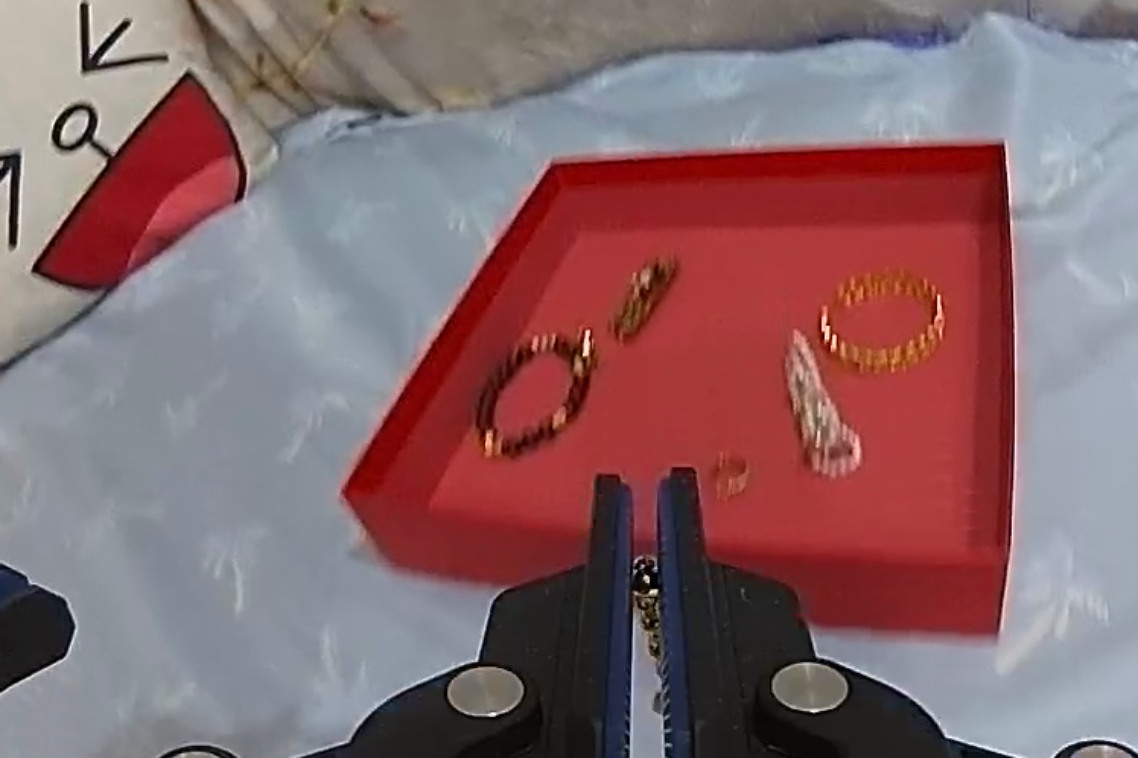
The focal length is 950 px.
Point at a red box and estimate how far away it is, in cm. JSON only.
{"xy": [721, 207], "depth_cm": 49.7}
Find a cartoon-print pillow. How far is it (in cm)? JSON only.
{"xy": [12, 119], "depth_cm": 54.8}
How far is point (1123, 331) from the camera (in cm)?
37.3
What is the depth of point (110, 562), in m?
0.395
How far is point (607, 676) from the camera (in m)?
0.083
